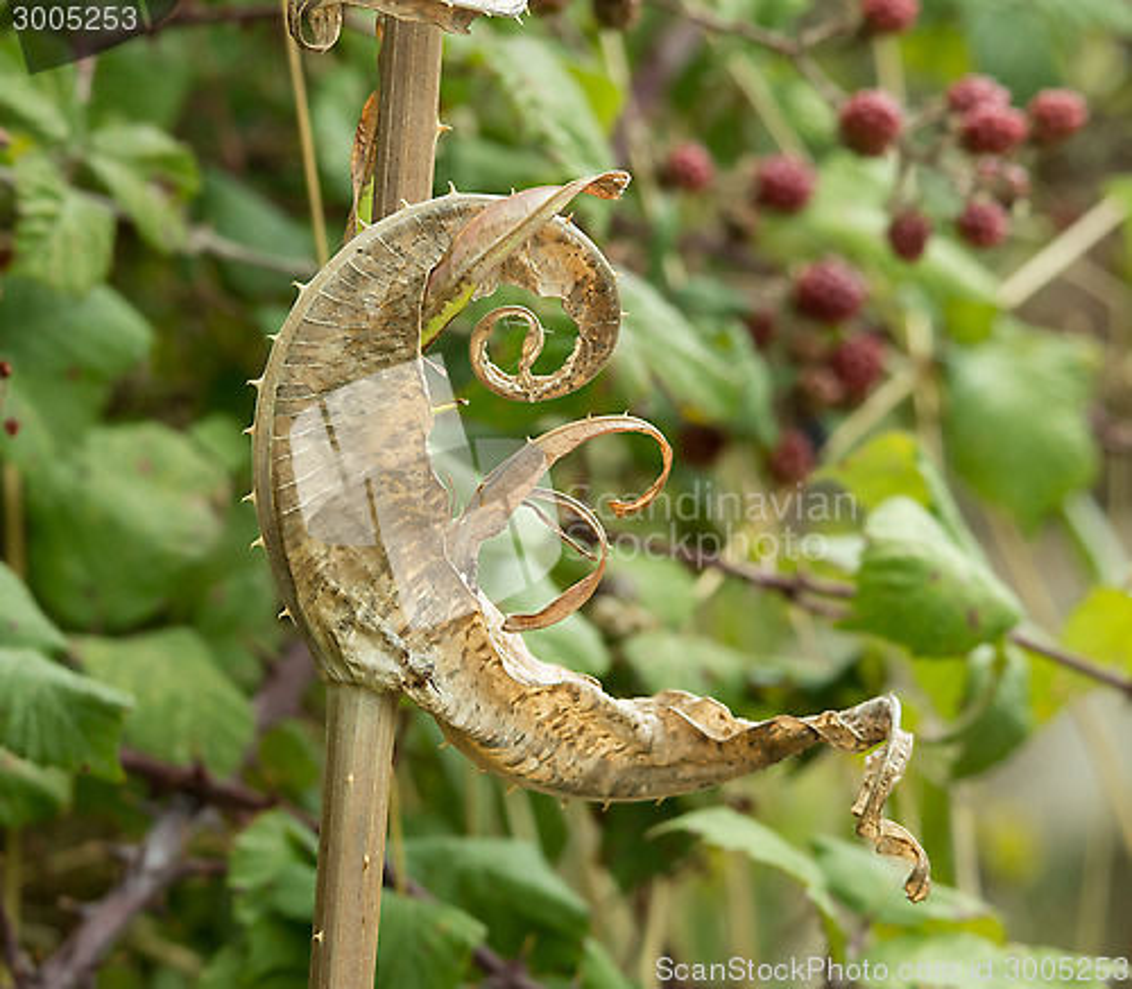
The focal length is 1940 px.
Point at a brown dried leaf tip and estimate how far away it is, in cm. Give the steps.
Position in the image: (424, 553)
Endpoints: (322, 274), (913, 892)
Span in the image = √((913 - 322)² + (892 - 274)²) = 855 px
Real span ≈ 14.4 cm
Distance from the camera = focal length × real span / span in the image = 1940 × 14.4 / 855 = 32.7 cm
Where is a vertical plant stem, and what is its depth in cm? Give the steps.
Position in the image: (352, 836)
Endpoints: (340, 987), (363, 689)
Span in the image = √((363 - 340)² + (987 - 689)²) = 299 px
Real span ≈ 5.1 cm
Distance from the camera = focal length × real span / span in the image = 1940 × 5.1 / 299 = 33.1 cm
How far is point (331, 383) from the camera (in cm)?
32.0
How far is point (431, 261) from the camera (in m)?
0.316
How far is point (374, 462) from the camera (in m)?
0.326
